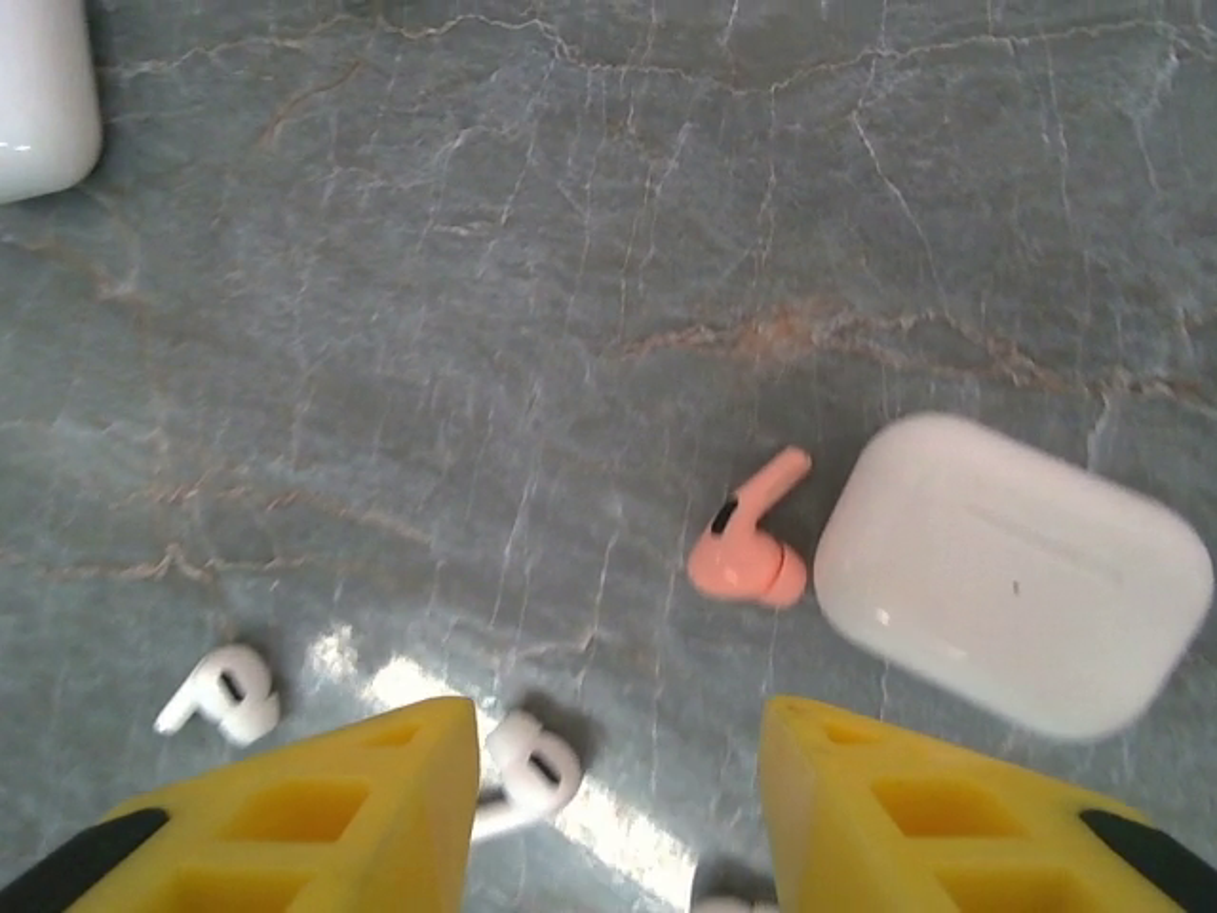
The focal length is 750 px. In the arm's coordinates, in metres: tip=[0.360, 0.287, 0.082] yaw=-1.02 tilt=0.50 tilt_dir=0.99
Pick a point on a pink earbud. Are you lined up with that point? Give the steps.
Pink earbud: at (736, 562)
Going straight down, the gripper lands at: (686, 620)
Error right in the image ~ 0.011 m
Error up in the image ~ 0.014 m
Image right, in the arm's axes = (cos(yaw), sin(yaw)) = (cos(-1.02), sin(-1.02)) = (0.523, -0.852)
Image up, in the arm's axes = (-sin(yaw), cos(yaw)) = (0.852, 0.523)
Move = error right * image right + error up * image up = 0.011 * (0.523, -0.852) + 0.014 * (0.852, 0.523) = (0.018, -0.002) m
New position = tip + move = (0.360, 0.287) + (0.018, -0.002) = (0.378, 0.285) m
Length of the move = sqrt(0.018**2 + (-0.002)**2) = 0.018 m
Lined up (within 0.02 m)? 0.018 < 0.02, so yes
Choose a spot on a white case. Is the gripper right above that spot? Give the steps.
White case: at (1008, 575)
Going straight down, the gripper lands at: (686, 620)
Error right in the image ~ 0.057 m
Error up in the image ~ 0.014 m
Image right, in the arm's axes = (cos(yaw), sin(yaw)) = (cos(-1.02), sin(-1.02)) = (0.523, -0.852)
Image up, in the arm's axes = (-sin(yaw), cos(yaw)) = (0.852, 0.523)
Move = error right * image right + error up * image up = 0.057 * (0.523, -0.852) + 0.014 * (0.852, 0.523) = (0.042, -0.041) m
New position = tip + move = (0.360, 0.287) + (0.042, -0.041) = (0.402, 0.246) m
Length of the move = sqrt(0.042**2 + (-0.041)**2) = 0.059 m
Lined up (within 0.02 m)? 0.059 >= 0.02, so no
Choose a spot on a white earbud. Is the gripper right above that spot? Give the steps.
White earbud: at (225, 689)
Going straight down, the gripper lands at: (686, 620)
Error right in the image ~ -0.099 m
Error up in the image ~ -0.018 m
Image right, in the arm's axes = (cos(yaw), sin(yaw)) = (cos(-1.02), sin(-1.02)) = (0.523, -0.852)
Image up, in the arm's axes = (-sin(yaw), cos(yaw)) = (0.852, 0.523)
Move = error right * image right + error up * image up = -0.099 * (0.523, -0.852) + (-0.018) * (0.852, 0.523) = (-0.067, 0.075) m
New position = tip + move = (0.360, 0.287) + (-0.067, 0.075) = (0.293, 0.362) m
Length of the move = sqrt((-0.067)**2 + 0.075**2) = 0.101 m
Lined up (within 0.02 m)? 0.101 >= 0.02, so no
